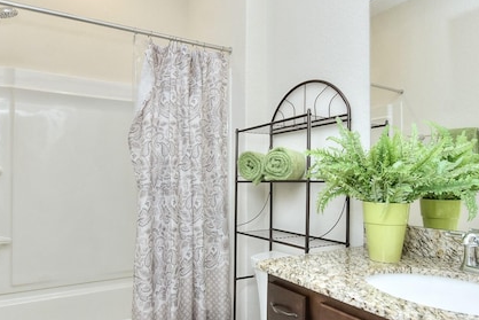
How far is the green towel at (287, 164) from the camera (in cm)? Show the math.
Edges: (263, 164), (306, 164)
Actual size: about 20.2 cm
Size in pixels = 306 - 263 = 43 px
Focal length: about 330 px
Depth = focal length * actual size / size in pixels = 330 * 20.2 / 43 = 155.0 cm
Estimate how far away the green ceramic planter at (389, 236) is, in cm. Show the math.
Edges: (386, 202), (386, 263)
Actual size: about 19.6 cm
Size in pixels = 263 - 202 = 61 px
Depth = focal length * actual size / size in pixels = 330 * 19.6 / 61 = 106.0 cm
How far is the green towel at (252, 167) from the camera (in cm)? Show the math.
Edges: (255, 151), (255, 184)
Actual size: about 16.7 cm
Size in pixels = 184 - 151 = 33 px
Depth = focal length * actual size / size in pixels = 330 * 16.7 / 33 = 167.0 cm
